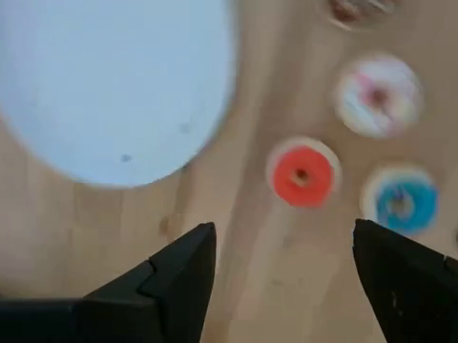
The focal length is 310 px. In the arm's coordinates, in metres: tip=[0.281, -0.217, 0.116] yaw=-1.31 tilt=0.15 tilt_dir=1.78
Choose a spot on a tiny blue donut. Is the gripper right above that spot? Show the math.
Tiny blue donut: pixel (406, 196)
Where the gripper would land: (293, 150)
Gap right in the picture ≈ 0.077 m
Gap up in the picture ≈ -0.029 m
Picture right, in the arm's axes = (cos(yaw), sin(yaw)) = (cos(-1.31), sin(-1.31)) = (0.258, -0.966)
Picture up, in the arm's axes = (-sin(yaw), cos(yaw)) = (0.966, 0.258)
Move = gap right × picture right + gap up × picture up = 0.077 × (0.258, -0.966) + (-0.029) × (0.966, 0.258) = (-0.008, -0.082) m
Goal = tip + move = (0.281, -0.217) + (-0.008, -0.082) = (0.273, -0.299) m
Length of the move = √((-0.008)² + (-0.082)²) = 0.082 m
Lined up (within 0.02 m)? 0.082 ≥ 0.02, so no
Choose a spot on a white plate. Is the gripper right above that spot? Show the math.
White plate: pixel (105, 71)
Where the gripper would land: (293, 150)
Gap right in the picture ≈ -0.139 m
Gap up in the picture ≈ 0.052 m
Picture right, in the arm's axes = (cos(yaw), sin(yaw)) = (cos(-1.31), sin(-1.31)) = (0.258, -0.966)
Picture up, in the arm's axes = (-sin(yaw), cos(yaw)) = (0.966, 0.258)
Move = gap right × picture right + gap up × picture up = -0.139 × (0.258, -0.966) + 0.052 × (0.966, 0.258) = (0.014, 0.148) m
Goal = tip + move = (0.281, -0.217) + (0.014, 0.148) = (0.295, -0.069) m
Length of the move = √(0.014² + 0.148²) = 0.149 m
Lined up (within 0.02 m)? 0.149 ≥ 0.02, so no
